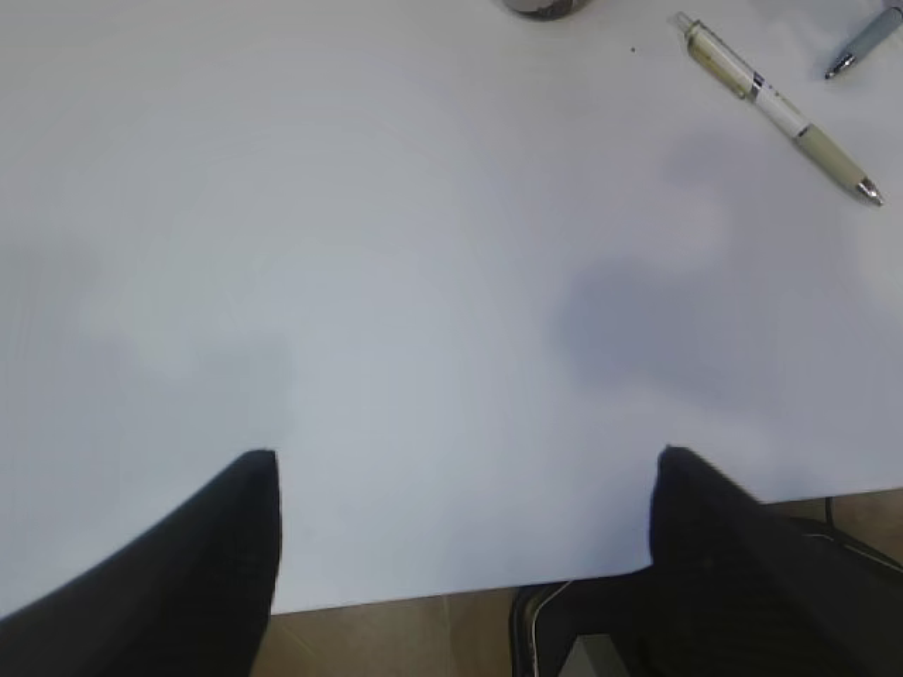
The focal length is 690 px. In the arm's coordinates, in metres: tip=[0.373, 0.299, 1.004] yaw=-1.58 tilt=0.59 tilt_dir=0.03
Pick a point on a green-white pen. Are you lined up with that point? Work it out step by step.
Green-white pen: at (716, 57)
Spot straight below the gripper: (469, 481)
Offset right in the picture ~ 0.134 m
Offset up in the picture ~ 0.227 m
Picture right, in the arm's axes = (cos(yaw), sin(yaw)) = (cos(-1.58), sin(-1.58)) = (-0.009, -1.000)
Picture up, in the arm's axes = (-sin(yaw), cos(yaw)) = (1.000, -0.009)
Move = offset right * picture right + offset up * picture up = 0.134 * (-0.009, -1.000) + 0.227 * (1.000, -0.009) = (0.226, -0.136) m
Goal = tip + move = (0.373, 0.299) + (0.226, -0.136) = (0.599, 0.163) m
Distance to move = sqrt(0.226**2 + (-0.136)**2) = 0.264 m
Lined up (within 0.02 m)? 0.264 >= 0.02, so no
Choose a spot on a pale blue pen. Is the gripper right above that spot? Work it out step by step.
Pale blue pen: at (864, 48)
Spot straight below the gripper: (469, 481)
Offset right in the picture ~ 0.214 m
Offset up in the picture ~ 0.230 m
Picture right, in the arm's axes = (cos(yaw), sin(yaw)) = (cos(-1.58), sin(-1.58)) = (-0.009, -1.000)
Picture up, in the arm's axes = (-sin(yaw), cos(yaw)) = (1.000, -0.009)
Move = offset right * picture right + offset up * picture up = 0.214 * (-0.009, -1.000) + 0.230 * (1.000, -0.009) = (0.228, -0.216) m
Goal = tip + move = (0.373, 0.299) + (0.228, -0.216) = (0.601, 0.083) m
Distance to move = sqrt(0.228**2 + (-0.216)**2) = 0.314 m
Lined up (within 0.02 m)? 0.314 >= 0.02, so no
